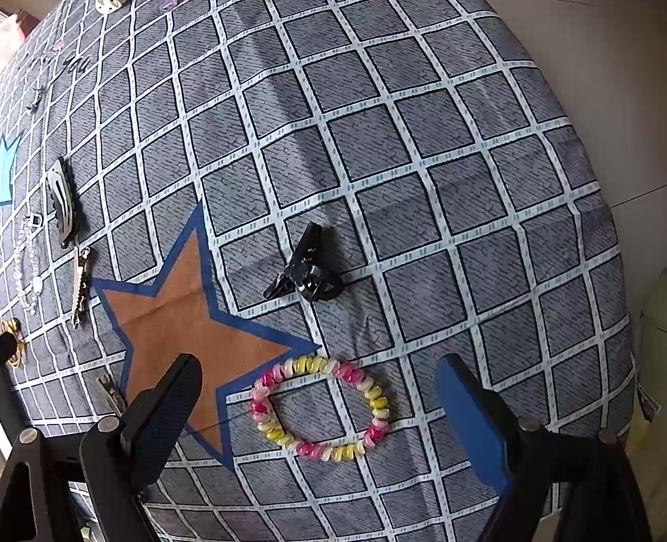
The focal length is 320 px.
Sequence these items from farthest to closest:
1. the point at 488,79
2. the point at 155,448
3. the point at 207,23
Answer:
the point at 207,23
the point at 488,79
the point at 155,448

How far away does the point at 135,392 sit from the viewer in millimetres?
176

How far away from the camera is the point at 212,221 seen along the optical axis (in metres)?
0.17

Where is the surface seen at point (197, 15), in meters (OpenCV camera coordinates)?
(-0.099, -0.194, 0.166)

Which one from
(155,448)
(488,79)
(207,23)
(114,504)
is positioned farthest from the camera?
(207,23)

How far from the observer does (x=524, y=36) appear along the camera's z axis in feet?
0.46

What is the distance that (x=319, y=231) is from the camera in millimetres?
155

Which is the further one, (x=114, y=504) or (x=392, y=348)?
(x=392, y=348)

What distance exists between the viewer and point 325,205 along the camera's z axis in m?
0.16

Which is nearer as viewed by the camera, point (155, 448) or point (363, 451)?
point (155, 448)

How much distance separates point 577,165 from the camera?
0.14m

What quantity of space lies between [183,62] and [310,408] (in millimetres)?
239

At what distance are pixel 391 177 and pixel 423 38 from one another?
99mm

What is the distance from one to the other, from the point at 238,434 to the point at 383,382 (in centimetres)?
9.2

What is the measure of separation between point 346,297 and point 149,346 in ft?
0.42

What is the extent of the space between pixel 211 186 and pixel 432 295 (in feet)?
0.43

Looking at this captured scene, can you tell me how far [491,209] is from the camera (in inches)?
5.83

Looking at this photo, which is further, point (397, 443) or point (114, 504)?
point (397, 443)

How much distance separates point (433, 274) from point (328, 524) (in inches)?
6.83

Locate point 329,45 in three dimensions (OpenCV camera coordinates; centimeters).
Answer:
(-0.1, -13.7, 15.8)

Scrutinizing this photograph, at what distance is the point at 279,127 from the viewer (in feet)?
0.52

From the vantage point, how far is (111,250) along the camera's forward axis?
177 millimetres

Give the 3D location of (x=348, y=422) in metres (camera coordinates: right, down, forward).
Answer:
(0.009, 0.082, 0.158)
